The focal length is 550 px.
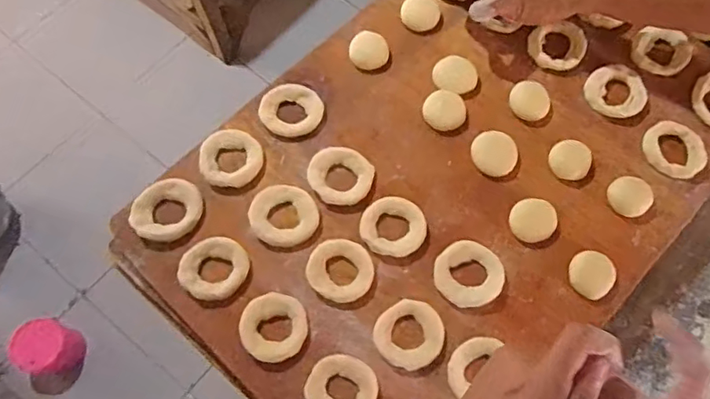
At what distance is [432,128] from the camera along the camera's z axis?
1.922 feet

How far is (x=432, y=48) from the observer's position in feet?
2.054

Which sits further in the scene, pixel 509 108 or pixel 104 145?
pixel 104 145

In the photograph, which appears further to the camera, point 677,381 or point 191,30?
point 191,30

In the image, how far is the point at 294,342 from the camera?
1.696ft

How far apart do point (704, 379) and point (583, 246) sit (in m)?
0.213

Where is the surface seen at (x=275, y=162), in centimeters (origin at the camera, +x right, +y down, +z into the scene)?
(-8.1, -3.8, 58.6)

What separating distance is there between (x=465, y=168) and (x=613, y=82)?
0.196 meters

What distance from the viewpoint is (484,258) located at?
52.4cm

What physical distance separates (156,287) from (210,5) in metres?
1.268

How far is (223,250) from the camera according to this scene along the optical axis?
547mm

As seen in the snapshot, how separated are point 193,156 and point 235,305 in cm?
16.4

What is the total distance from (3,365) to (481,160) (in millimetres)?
1476

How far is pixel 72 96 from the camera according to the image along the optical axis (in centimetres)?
184.8

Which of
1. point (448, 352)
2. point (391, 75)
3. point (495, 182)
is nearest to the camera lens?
point (448, 352)

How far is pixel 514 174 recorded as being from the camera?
559 millimetres

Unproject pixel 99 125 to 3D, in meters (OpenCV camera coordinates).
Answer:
(-0.769, -0.222, 1.774)

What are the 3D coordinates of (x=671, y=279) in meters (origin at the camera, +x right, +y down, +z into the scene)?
(0.351, 0.088, 0.570)

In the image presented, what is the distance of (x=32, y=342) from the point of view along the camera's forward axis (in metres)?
1.417

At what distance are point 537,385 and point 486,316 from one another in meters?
0.173

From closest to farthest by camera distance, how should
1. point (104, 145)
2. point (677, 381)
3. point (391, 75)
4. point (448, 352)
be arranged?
1. point (677, 381)
2. point (448, 352)
3. point (391, 75)
4. point (104, 145)

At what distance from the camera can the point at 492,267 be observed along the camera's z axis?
52.0 centimetres
